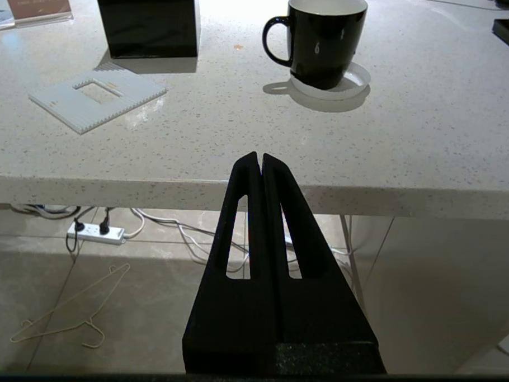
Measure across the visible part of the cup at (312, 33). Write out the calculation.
Actual span ≈ 11.1 cm
Endpoints: (269, 19), (356, 48)
Span in the image = sqrt((356 - 269)^2 + (48 - 19)^2) = 92 px
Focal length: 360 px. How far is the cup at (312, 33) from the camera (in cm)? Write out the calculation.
Depth = focal length * actual span / span in the image = 360 * 11.1 / 92 = 43.4 cm
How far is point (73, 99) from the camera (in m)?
0.457
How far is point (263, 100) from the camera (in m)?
0.459
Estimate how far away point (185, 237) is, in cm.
139.3
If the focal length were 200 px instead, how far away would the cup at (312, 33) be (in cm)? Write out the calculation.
Depth = focal length * actual span / span in the image = 200 * 11.1 / 92 = 24.1 cm
